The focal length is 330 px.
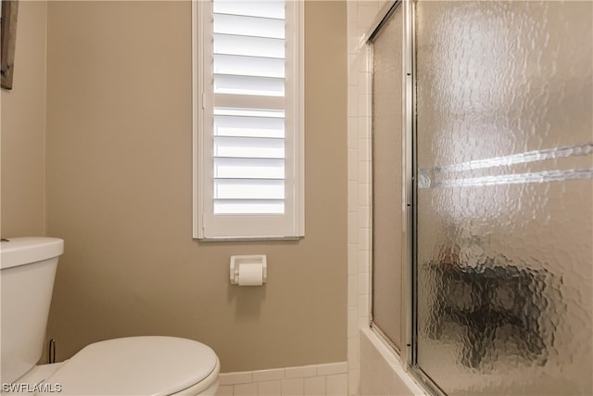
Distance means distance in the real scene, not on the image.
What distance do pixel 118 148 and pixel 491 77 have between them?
1.28 m

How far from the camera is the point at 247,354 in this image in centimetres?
139

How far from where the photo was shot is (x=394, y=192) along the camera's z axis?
1.25 m

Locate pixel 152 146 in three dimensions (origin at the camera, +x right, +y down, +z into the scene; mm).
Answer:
(-576, -204, 1323)

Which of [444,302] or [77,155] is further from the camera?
[77,155]

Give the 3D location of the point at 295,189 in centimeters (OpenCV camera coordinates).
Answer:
(-1, -4, 141)

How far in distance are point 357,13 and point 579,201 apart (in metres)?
1.25

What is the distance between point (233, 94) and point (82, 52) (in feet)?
1.93

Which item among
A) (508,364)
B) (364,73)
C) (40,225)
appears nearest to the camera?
(508,364)

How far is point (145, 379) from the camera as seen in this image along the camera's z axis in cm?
87

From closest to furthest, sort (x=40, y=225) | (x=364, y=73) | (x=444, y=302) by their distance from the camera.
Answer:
(x=444, y=302) < (x=40, y=225) < (x=364, y=73)

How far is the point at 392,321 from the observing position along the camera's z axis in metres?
1.25

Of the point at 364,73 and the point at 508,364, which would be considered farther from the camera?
the point at 364,73

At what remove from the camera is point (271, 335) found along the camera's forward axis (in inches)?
55.5

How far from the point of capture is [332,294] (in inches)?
57.4

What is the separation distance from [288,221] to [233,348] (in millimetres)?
574

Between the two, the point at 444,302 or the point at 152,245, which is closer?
the point at 444,302

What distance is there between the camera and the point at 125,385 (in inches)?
33.1

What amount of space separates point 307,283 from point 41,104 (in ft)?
4.11

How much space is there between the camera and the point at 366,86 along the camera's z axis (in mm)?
1474

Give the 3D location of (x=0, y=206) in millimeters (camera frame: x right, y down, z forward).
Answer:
(-918, 26, 1026)

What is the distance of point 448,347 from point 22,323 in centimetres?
118

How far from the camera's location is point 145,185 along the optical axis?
132cm
